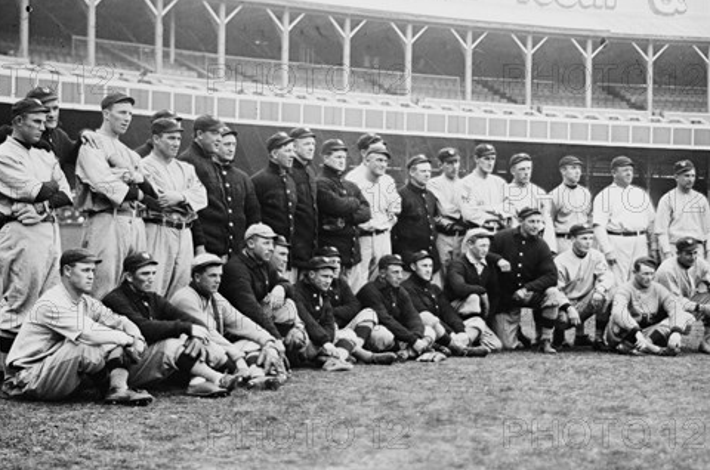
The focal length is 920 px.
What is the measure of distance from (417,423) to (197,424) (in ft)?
4.36

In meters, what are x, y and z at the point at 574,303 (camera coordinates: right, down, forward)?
(2.33, 0.73, 9.74)

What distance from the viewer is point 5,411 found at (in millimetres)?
5855

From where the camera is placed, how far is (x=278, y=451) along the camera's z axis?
4912 mm

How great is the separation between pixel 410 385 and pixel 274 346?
1.11 meters

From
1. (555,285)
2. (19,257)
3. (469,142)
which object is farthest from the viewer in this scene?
(469,142)

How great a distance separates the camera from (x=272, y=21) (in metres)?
30.2

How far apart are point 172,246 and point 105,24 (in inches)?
969

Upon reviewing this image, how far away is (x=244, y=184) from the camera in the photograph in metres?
8.25

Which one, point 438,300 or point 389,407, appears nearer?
point 389,407

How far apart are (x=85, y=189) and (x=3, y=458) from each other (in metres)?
2.81

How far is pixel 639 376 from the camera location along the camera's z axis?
288 inches

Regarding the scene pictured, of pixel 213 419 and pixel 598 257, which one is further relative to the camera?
pixel 598 257

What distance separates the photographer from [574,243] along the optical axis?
9844mm

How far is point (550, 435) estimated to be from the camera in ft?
16.8

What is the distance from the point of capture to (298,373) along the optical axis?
300 inches

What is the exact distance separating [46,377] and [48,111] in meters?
2.09

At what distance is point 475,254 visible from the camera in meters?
9.54

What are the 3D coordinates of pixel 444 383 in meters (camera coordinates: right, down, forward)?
(0.68, 1.13, 7.00)

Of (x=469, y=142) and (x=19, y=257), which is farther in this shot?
(x=469, y=142)

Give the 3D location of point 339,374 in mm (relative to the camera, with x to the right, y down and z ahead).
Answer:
(-128, 1152, 7573)

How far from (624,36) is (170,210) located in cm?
2742

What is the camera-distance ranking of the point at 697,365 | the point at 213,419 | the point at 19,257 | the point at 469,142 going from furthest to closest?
the point at 469,142
the point at 697,365
the point at 19,257
the point at 213,419
